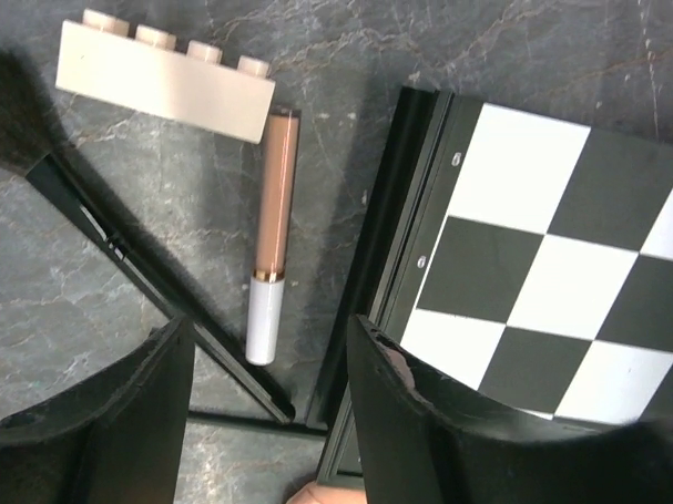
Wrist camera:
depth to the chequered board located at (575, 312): 17.3 centimeters.
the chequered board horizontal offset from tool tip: Right 11.1 centimeters.
